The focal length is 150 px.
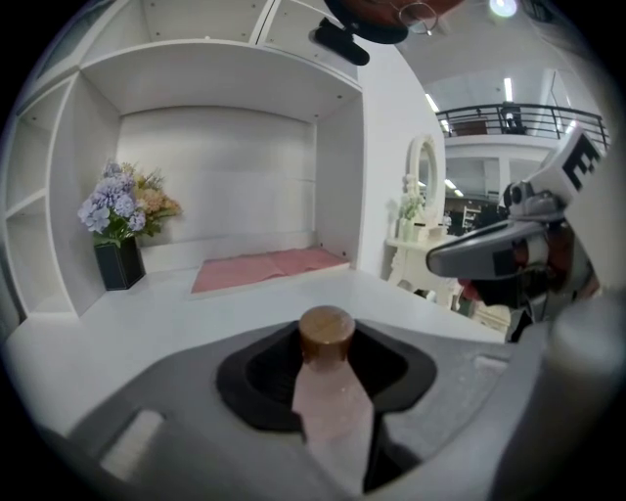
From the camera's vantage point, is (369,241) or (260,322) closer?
(260,322)

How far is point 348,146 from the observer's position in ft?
1.206

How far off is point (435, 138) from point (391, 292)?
1.855 metres

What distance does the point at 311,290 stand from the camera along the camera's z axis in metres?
0.299

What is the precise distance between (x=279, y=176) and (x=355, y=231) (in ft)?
1.033

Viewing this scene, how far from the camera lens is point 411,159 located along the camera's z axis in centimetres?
80.6

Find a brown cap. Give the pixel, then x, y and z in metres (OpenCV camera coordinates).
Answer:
[326, 337], at (0.005, 0.051, 0.078)

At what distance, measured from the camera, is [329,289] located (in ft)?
1.005

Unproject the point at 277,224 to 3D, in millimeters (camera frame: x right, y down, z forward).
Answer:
(-140, -86, 497)

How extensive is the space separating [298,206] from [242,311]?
408 mm

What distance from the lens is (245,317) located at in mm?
203

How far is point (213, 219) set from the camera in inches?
15.22

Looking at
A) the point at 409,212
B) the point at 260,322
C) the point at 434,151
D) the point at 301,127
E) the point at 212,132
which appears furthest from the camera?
the point at 434,151

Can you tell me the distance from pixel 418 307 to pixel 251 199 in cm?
52.2

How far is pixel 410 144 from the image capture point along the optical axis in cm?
82.9

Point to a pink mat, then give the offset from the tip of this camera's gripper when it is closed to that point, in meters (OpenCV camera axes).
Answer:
(263, 268), offset (-0.142, -0.005, 0.243)

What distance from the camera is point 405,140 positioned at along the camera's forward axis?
78.9 centimetres

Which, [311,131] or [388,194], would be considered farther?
[388,194]

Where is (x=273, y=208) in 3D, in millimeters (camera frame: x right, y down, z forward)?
(-150, -137, 479)
